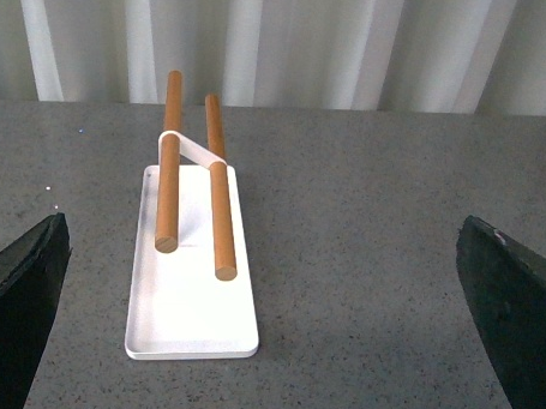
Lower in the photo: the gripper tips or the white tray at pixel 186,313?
The white tray at pixel 186,313
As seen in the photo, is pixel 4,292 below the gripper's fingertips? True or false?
True
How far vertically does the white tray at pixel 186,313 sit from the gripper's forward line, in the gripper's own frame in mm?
264 mm down
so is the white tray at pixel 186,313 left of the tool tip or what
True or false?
True
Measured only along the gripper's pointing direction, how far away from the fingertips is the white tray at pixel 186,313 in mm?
197 mm
